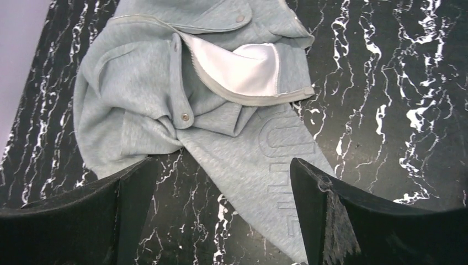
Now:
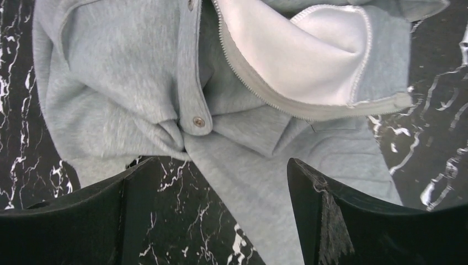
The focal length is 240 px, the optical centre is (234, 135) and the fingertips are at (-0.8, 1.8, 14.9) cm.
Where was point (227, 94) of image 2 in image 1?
[202, 100]
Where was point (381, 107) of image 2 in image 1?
[296, 96]
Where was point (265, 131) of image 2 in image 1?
[226, 117]
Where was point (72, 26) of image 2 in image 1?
[104, 72]
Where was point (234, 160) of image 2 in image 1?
[211, 143]
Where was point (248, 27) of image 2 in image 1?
[209, 58]
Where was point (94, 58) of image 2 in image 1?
[120, 84]
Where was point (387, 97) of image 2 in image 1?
[298, 90]
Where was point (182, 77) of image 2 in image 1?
[173, 88]
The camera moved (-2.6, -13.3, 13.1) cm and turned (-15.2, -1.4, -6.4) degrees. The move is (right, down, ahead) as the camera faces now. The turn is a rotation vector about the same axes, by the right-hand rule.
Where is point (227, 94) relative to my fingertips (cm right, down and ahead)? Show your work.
Match in image 1: (202, 100)
Lens distortion: small
With the camera's turn undone = (202, 100) rotated by (15.2, 1.4, 6.4) degrees = (214, 28)
Disparity in y = 28 - 94 = -66 px
Pixels from centre = 28 - 135 = -107 px
Depth = (focal length * move down - pixels from centre * move ahead) / disparity = (240 * (-13.3) - (-107) * 13.1) / (-66) = (-3192 - (-1401.7)) / (-66) = -1790.3 / (-66) = 27.1 cm
Right of the camera = (x - centre x) * depth / focal length = (227 - 234) * 27.1 / 240 = -0.8 cm
Down from the camera = (y - centre y) * depth / focal length = (94 - 135) * 27.1 / 240 = -4.6 cm
From the fingertips = (right, down, depth) - fingertips = (-0.8, -4.6, 27.1) - (-0.8, 1.8, 14.9) = (0.0, -6.4, 12.2) cm
Is that point where the fingertips would close? no
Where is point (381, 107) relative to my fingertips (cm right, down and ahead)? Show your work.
Match in image 1: (296, 96)
Lens distortion: small
With the camera's turn undone = (296, 96) rotated by (15.2, 1.4, 6.4) degrees = (316, 34)
Disparity in y = 34 - 107 = -73 px
Pixels from centre = 34 - 135 = -101 px
Depth = (focal length * move down - pixels from centre * move ahead) / disparity = (240 * (-13.3) - (-101) * 13.1) / (-73) = (-3192 - (-1323.1)) / (-73) = -1868.9 / (-73) = 25.6 cm
Right of the camera ≈ 15.9 cm
Down from the camera ≈ -3.0 cm
From the fingertips = (right, down, depth) - fingertips = (15.9, -3.0, 25.6) - (-0.8, 1.8, 14.9) = (16.7, -4.8, 10.7) cm
Is that point where the fingertips would close? no
